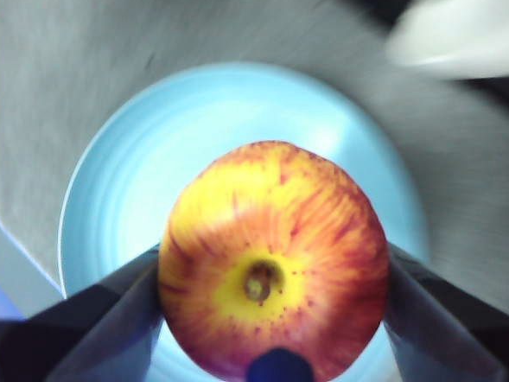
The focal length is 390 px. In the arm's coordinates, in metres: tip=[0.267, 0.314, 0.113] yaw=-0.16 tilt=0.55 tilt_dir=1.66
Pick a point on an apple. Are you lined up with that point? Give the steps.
Apple: pixel (275, 257)
Where the gripper would land: (273, 248)
Offset right in the image ≈ 0.006 m
Offset up in the image ≈ -0.001 m
Image right, in the arm's axes = (cos(yaw), sin(yaw)) = (cos(-0.16), sin(-0.16)) = (0.987, -0.159)
Image up, in the arm's axes = (-sin(yaw), cos(yaw)) = (0.159, 0.987)
Move = offset right * image right + offset up * image up = 0.006 * (0.987, -0.159) + (-0.001) * (0.159, 0.987) = (0.006, -0.002) m
Target = tip + move = (0.267, 0.314) + (0.006, -0.002) = (0.273, 0.312) m
Distance to move = sqrt(0.006^2 + (-0.002)^2) = 0.006 m
Lined up (within 0.02 m)? 0.006 < 0.02, so yes
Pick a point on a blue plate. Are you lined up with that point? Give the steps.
Blue plate: pixel (121, 192)
Where the gripper would land: (273, 248)
Offset right in the image ≈ -0.108 m
Offset up in the image ≈ 0.030 m
Image right, in the arm's axes = (cos(yaw), sin(yaw)) = (cos(-0.16), sin(-0.16)) = (0.987, -0.159)
Image up, in the arm's axes = (-sin(yaw), cos(yaw)) = (0.159, 0.987)
Move = offset right * image right + offset up * image up = -0.108 * (0.987, -0.159) + 0.030 * (0.159, 0.987) = (-0.102, 0.047) m
Target = tip + move = (0.267, 0.314) + (-0.102, 0.047) = (0.165, 0.361) m
Distance to move = sqrt((-0.102)^2 + 0.047^2) = 0.112 m
Lined up (within 0.02 m)? 0.112 >= 0.02, so no
